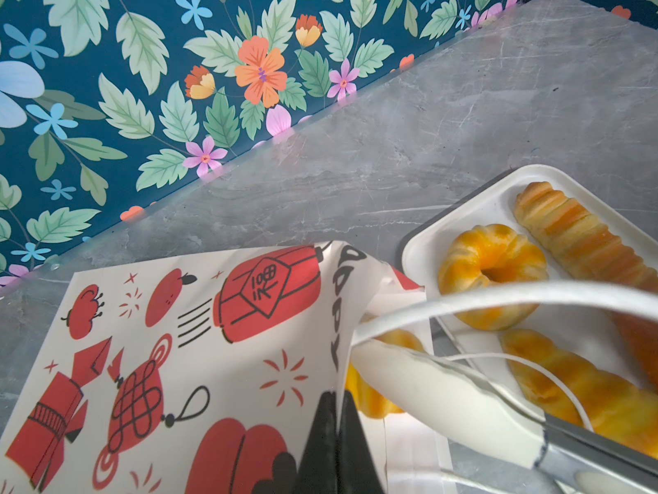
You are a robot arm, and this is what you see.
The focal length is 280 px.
How far away does the spot at 79,80 sit from the point where this was shot?
Answer: 299 millimeters
How far is the spot at 237,322 located from the spot at 523,349?
Answer: 232 millimeters
Which is the closer of the two, the spot at 53,167 or the spot at 629,57?
Answer: the spot at 53,167
Please determine how far apart the spot at 629,57 and the spot at 645,45 are.
Answer: 39 millimeters
Is it the spot at 237,322 or the spot at 502,474 that's farther from the camera?
Answer: the spot at 502,474
which one is more distant the spot at 523,349 or the spot at 645,45
Answer: the spot at 645,45
Kindly provide the distance between the spot at 502,474 and the spot at 53,167.
Answer: 541 millimeters
